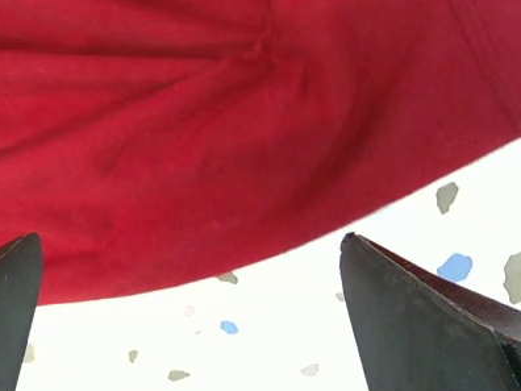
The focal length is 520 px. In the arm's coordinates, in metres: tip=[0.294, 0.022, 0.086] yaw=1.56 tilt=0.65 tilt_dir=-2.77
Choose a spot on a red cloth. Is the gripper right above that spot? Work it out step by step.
Red cloth: pixel (159, 59)
Where the gripper would land: (240, 181)
Gap right in the picture ≈ -0.034 m
Gap up in the picture ≈ 0.050 m
Picture right, in the arm's axes = (cos(yaw), sin(yaw)) = (cos(1.56), sin(1.56)) = (0.011, 1.000)
Picture up, in the arm's axes = (-sin(yaw), cos(yaw)) = (-1.000, 0.011)
Move = gap right · picture right + gap up · picture up = -0.034 · (0.011, 1.000) + 0.050 · (-1.000, 0.011) = (-0.050, -0.033) m
Goal = tip + move = (0.294, 0.022) + (-0.050, -0.033) = (0.244, -0.011) m
Length of the move = √((-0.050)² + (-0.033)²) = 0.060 m
Lined up (within 0.02 m)? 0.060 ≥ 0.02, so no
